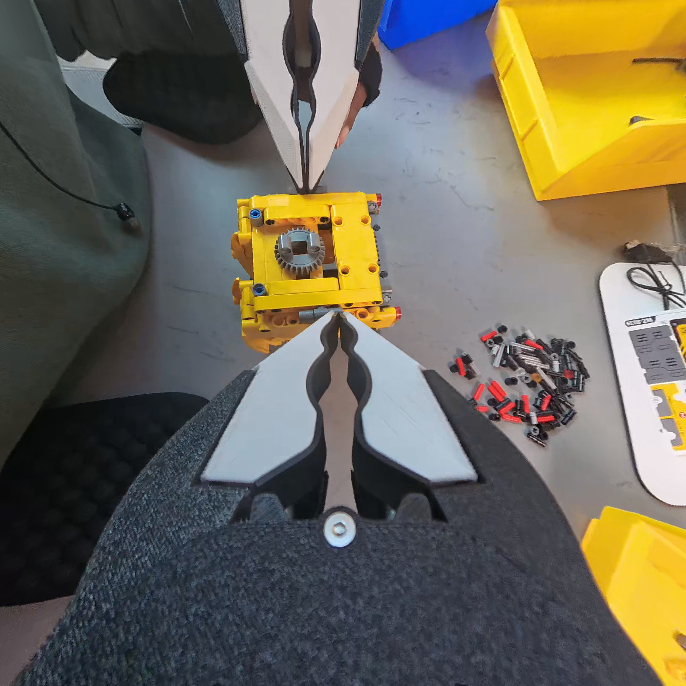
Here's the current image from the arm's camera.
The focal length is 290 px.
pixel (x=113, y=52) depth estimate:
29.4 centimetres
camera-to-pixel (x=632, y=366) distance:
27.3 centimetres
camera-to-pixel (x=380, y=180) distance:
30.4 centimetres
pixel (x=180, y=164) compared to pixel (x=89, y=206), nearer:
pixel (x=89, y=206)
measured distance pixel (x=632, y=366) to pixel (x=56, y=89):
52.1 centimetres
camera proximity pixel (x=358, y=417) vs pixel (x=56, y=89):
pixel (x=358, y=417)
